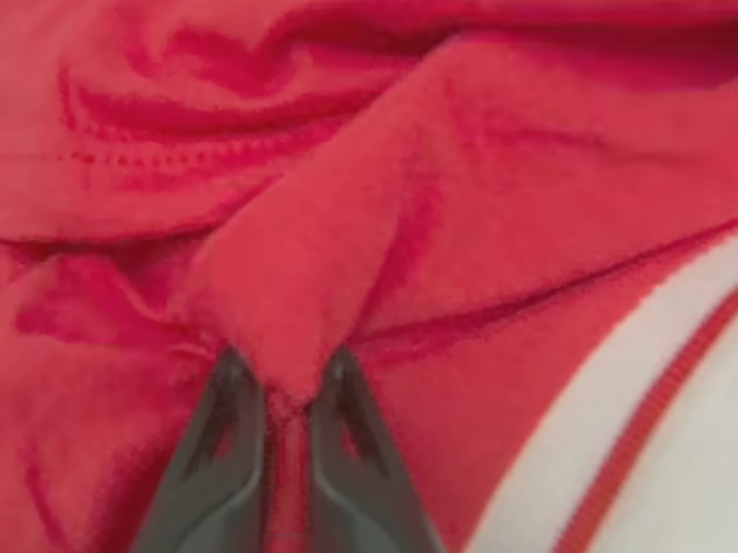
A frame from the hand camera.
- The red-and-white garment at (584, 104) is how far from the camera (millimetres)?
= 121
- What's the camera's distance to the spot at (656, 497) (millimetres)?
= 104
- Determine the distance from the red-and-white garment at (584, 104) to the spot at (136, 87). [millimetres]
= 73
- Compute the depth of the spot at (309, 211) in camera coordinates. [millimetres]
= 115
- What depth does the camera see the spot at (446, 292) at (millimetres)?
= 119
